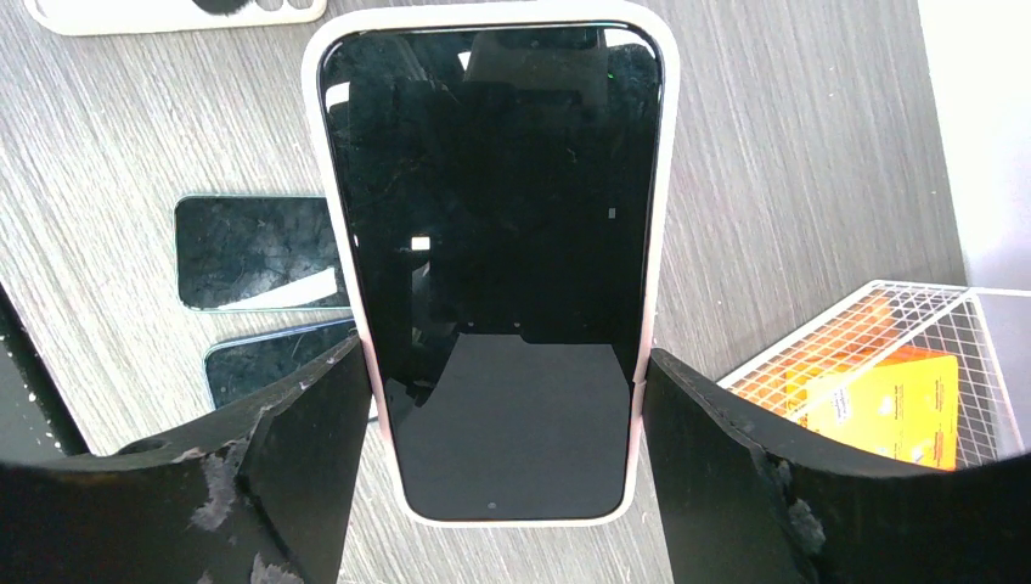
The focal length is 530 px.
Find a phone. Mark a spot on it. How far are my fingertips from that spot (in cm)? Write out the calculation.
Where the fingertips would meet: at (507, 353), depth ≈ 14.9 cm
Phone: at (491, 108), depth ≈ 10.6 cm
Ahead = object depth - fingertip depth = 10.6 - 14.9 = -4.3 cm
Right of the fingertips ≈ -0.2 cm
Down from the fingertips ≈ -5.4 cm
Distance = √(ahead² + right² + down²) = √((-4.3)² + (-0.2)² + (-5.4)²) = 6.9 cm
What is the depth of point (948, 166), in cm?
48.7
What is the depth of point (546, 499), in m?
0.16
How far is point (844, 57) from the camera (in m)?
0.44
